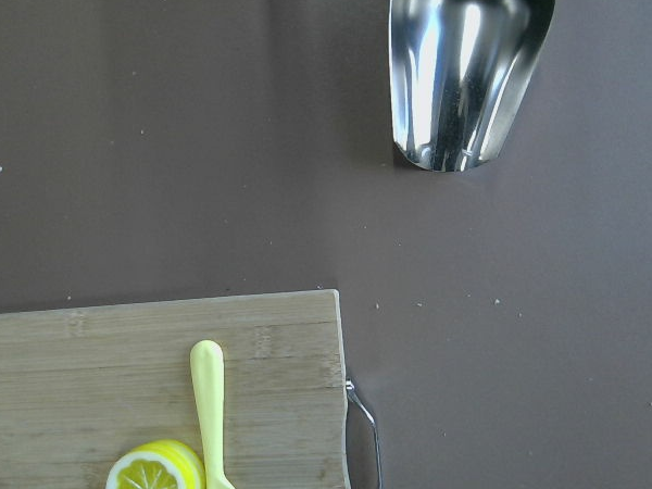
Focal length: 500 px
[request] How far away does the spot at (x=230, y=89) sit from the point where this was shot?
[reply] 14.1 in
[request] What's the length of the vector from the spot at (x=489, y=114) to the spot at (x=314, y=446)?
[reply] 9.8 in
[request] What's the depth of the spot at (x=489, y=114) in this frame?
[reply] 12.7 in
